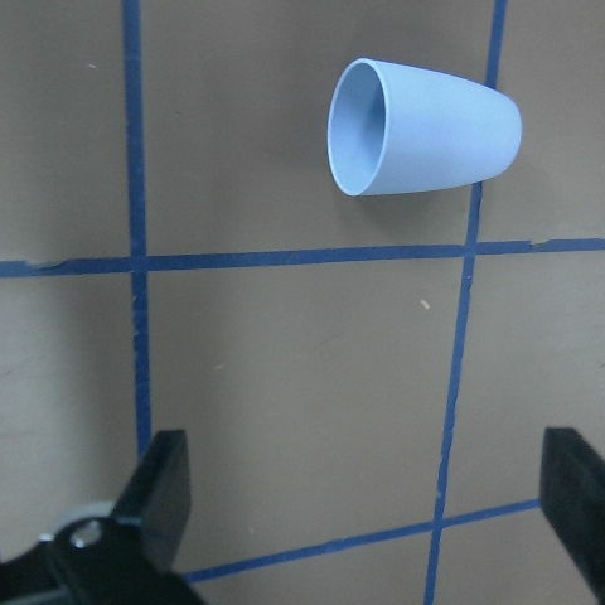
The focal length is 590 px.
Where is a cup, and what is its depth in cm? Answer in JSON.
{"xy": [410, 129], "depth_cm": 32.4}
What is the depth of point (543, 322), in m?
0.486
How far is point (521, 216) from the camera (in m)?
0.451
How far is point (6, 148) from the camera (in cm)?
32.8
